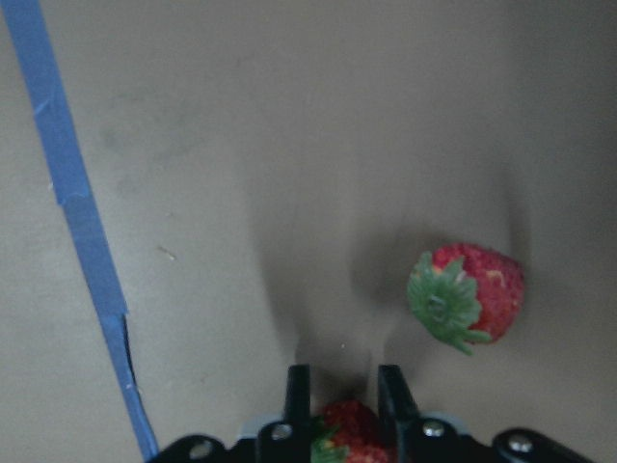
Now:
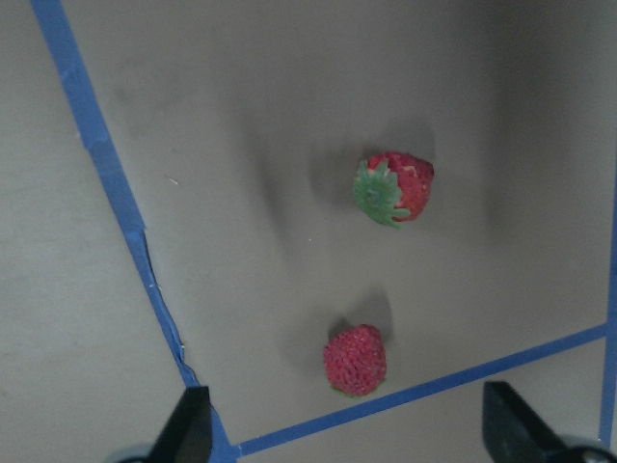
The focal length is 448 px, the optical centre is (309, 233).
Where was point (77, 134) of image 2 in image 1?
[50, 186]
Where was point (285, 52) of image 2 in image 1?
[332, 99]
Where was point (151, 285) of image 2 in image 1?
[129, 385]
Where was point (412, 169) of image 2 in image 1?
[498, 275]
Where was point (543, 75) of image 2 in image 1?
out of view
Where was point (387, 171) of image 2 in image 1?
[461, 274]
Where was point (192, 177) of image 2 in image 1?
[193, 252]
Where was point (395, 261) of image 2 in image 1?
[458, 385]
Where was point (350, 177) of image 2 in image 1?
[406, 268]
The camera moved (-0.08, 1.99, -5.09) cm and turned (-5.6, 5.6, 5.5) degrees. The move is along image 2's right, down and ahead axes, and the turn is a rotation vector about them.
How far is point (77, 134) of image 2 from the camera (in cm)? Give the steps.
Match in image 1: (50, 186)
Lens distortion: small
Corrected for the turn = (50, 186) rotated by (5.6, -5.6, -5.5) degrees = (-22, 166)
Disparity in x = -22 - 77 = -99 px
Pixels from centre = -22 - 309 = -331 px
Depth = (focal length * move right - pixels from centre * move ahead) / disparity = (448 * (-0.08) - (-331) * (-5.09)) / (-99) = (-35.84 - 1684.79) / (-99) = -1720.63 / (-99) = 17.4 cm
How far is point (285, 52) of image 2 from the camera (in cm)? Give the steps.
Match in image 1: (332, 99)
Lens distortion: small
Corrected for the turn = (332, 99) rotated by (5.6, -5.6, -5.5) degrees = (273, 50)
Disparity in x = 273 - 285 = -12 px
Pixels from centre = 273 - 309 = -36 px
Depth = (focal length * move right - pixels from centre * move ahead) / disparity = (448 * (-0.08) - (-36) * (-5.09)) / (-12) = (-35.84 - 183.24) / (-12) = -219.08 / (-12) = 18.3 cm
